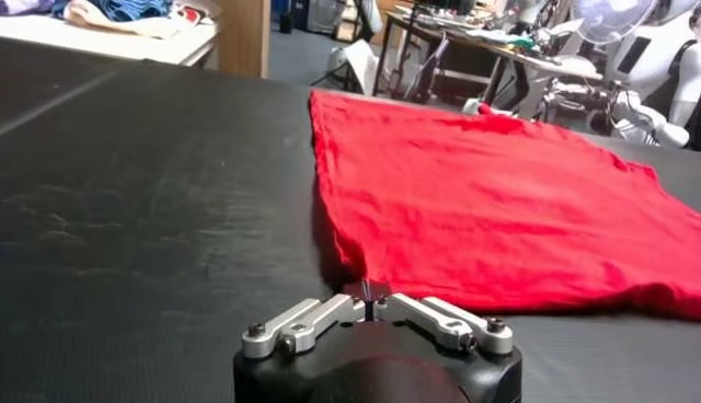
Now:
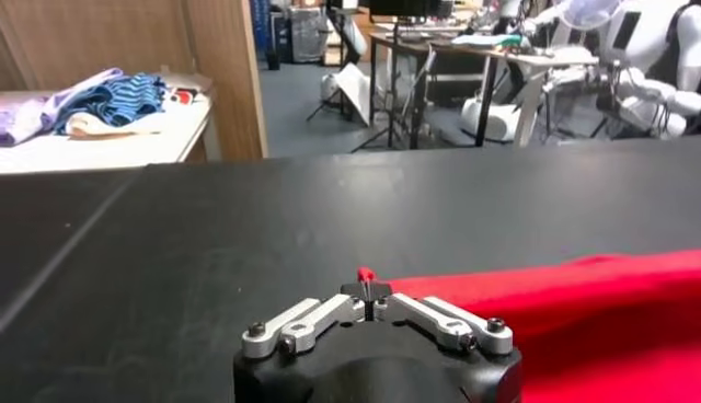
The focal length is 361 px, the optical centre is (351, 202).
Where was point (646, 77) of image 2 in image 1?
[642, 103]
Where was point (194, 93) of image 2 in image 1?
[202, 15]
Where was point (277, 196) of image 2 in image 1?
[270, 108]
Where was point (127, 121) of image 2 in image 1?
[129, 19]
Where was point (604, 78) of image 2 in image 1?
[603, 95]
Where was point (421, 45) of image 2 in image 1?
[436, 32]
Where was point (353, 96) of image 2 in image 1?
[359, 73]
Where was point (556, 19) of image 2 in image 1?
[571, 33]
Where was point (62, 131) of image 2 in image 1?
[60, 15]
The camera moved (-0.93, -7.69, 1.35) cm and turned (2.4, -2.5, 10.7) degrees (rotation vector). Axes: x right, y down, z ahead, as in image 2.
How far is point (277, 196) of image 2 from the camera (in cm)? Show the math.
Match in image 1: (270, 108)
Lens distortion: small
Corrected for the turn = (270, 108) rotated by (-2.4, 2.5, -10.7) degrees = (273, 140)
Shift in y = 140 - 196 = -56 px
Pixels from centre = 140 - 202 = -62 px
Depth = (focal length × move down - pixels from centre × move ahead) / shift = (361 × (-7.69) - (-62) × 1.35) / (-56) = (-2776.09 - (-83.7)) / (-56) = -2692.39 / (-56) = 48.1 cm
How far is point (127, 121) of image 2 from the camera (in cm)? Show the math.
Match in image 1: (129, 19)
Lens distortion: small
Corrected for the turn = (129, 19) rotated by (-2.4, 2.5, -10.7) degrees = (127, 83)
Shift in y = 83 - 121 = -38 px
Pixels from centre = 83 - 202 = -119 px
Depth = (focal length × move down - pixels from centre × move ahead) / shift = (361 × (-7.69) - (-119) × 1.35) / (-38) = (-2776.09 - (-160.65)) / (-38) = -2615.44 / (-38) = 68.8 cm
